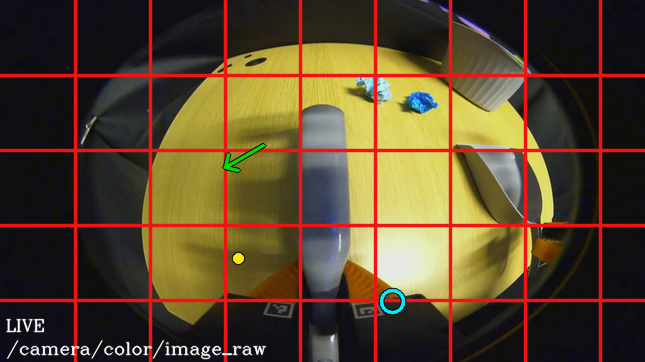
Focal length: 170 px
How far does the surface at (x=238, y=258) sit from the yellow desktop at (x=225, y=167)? Approximately 5 inches.
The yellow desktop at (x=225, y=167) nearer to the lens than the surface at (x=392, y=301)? No.
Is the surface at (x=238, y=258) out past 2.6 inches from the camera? Yes.
